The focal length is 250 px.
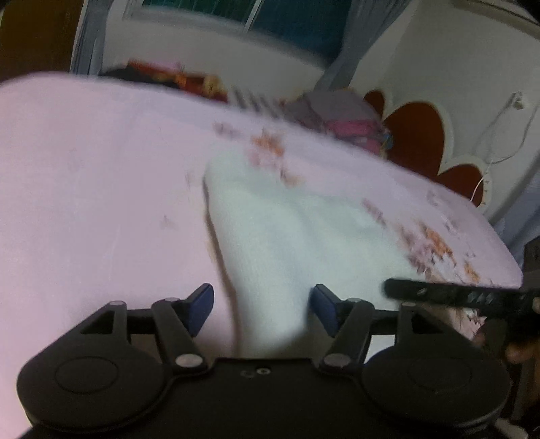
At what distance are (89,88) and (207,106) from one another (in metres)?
0.235

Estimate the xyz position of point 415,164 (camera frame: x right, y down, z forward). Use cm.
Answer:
(99.5, -43.9, 142.7)

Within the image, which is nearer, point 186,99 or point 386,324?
point 386,324

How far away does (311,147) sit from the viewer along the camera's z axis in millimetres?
475

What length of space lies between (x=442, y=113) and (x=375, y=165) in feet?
4.003

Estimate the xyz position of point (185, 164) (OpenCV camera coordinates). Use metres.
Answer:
(-0.093, -0.076, 0.273)

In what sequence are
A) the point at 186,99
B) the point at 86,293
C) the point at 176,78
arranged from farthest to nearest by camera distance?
the point at 176,78 → the point at 186,99 → the point at 86,293

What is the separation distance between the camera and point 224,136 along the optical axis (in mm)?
350

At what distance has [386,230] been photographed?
368mm

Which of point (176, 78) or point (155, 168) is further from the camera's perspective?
point (176, 78)

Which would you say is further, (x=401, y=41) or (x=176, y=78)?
(x=401, y=41)

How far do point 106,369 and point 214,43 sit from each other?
193.1 cm

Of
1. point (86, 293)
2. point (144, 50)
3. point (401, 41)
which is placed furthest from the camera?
point (401, 41)

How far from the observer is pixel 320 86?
1.766 m

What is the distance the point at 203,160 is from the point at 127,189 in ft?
0.355

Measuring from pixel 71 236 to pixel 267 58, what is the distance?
1.916 m

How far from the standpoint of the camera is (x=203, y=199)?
9.74 inches

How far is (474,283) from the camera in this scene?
40.6cm

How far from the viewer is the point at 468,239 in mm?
576

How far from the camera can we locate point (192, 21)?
1224mm

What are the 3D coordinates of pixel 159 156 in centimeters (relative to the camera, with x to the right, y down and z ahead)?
(-12.4, -8.5, 26.3)

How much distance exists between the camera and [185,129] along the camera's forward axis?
0.322 metres

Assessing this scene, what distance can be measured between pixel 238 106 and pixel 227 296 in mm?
1432
